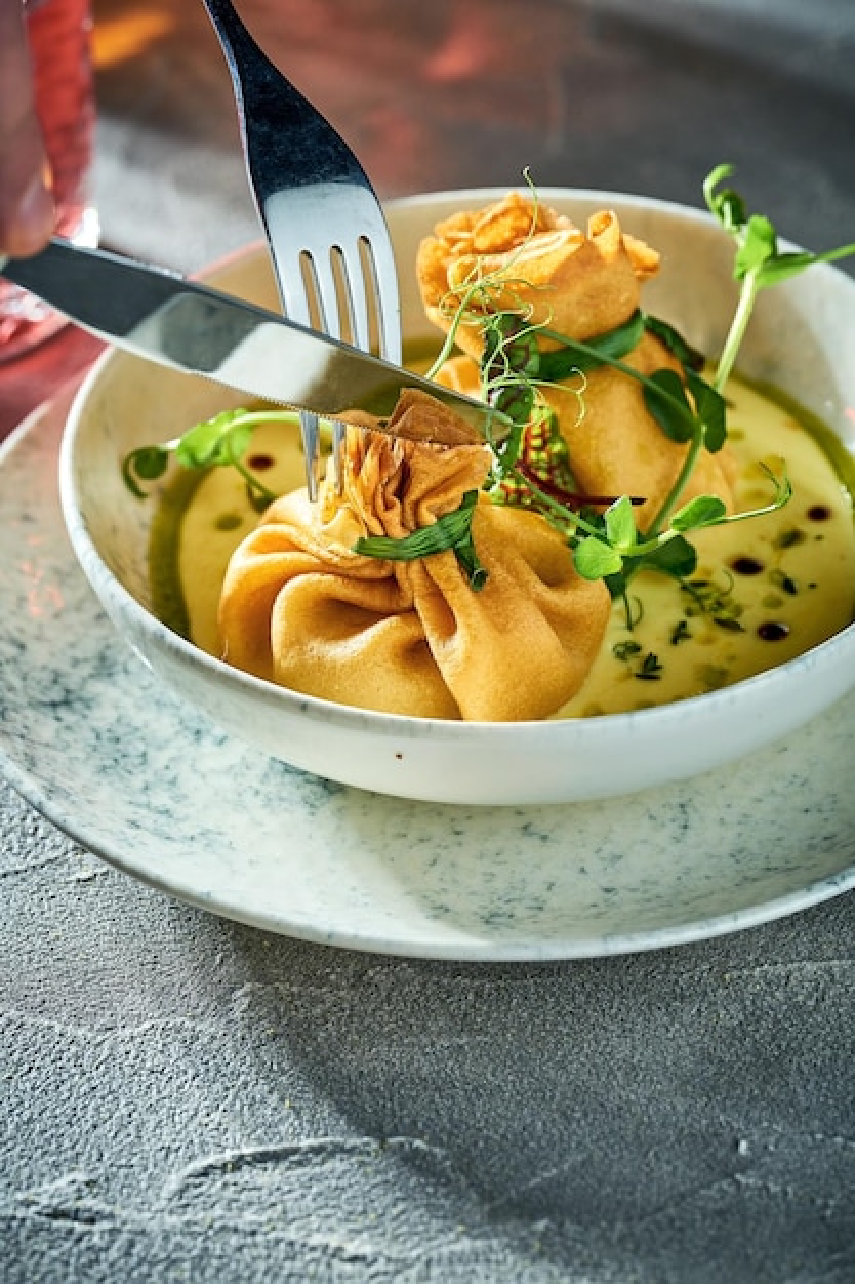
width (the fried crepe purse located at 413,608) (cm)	7.2
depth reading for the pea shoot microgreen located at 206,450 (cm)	53.4
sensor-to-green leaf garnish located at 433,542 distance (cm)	47.8
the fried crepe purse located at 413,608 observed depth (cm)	49.0
